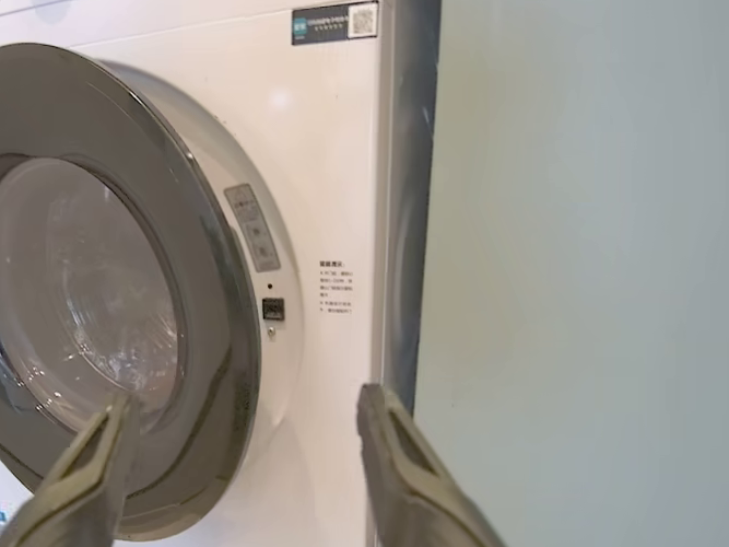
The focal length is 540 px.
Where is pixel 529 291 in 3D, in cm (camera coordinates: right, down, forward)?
(12.9, 1.6, 47.1)

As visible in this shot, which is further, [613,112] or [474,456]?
[474,456]

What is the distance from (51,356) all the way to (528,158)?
1.880 feet

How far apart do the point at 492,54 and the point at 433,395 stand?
284mm

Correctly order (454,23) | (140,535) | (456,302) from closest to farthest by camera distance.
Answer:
1. (454,23)
2. (456,302)
3. (140,535)

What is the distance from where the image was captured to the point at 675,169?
436 mm

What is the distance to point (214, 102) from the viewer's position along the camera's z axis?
0.463 m

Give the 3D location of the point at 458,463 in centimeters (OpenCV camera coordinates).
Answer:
(8.6, 17.9, 51.9)

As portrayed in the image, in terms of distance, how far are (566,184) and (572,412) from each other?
0.627 ft

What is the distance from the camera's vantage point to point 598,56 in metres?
0.425

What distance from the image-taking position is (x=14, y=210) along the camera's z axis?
0.548 m

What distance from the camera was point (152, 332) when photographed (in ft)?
1.827

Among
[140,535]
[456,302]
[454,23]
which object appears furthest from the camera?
[140,535]

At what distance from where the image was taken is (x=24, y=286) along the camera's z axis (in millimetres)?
587

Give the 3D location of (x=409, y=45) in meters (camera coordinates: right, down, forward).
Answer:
(0.032, -0.180, 0.454)

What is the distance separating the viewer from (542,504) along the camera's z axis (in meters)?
0.518

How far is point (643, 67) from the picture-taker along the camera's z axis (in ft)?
1.388

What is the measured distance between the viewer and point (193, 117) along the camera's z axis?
0.479 meters

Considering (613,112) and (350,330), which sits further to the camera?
(350,330)

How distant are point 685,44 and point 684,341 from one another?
215 millimetres

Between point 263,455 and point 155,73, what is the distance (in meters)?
0.395

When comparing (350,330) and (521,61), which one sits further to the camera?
(350,330)

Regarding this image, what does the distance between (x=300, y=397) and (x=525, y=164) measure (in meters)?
0.285
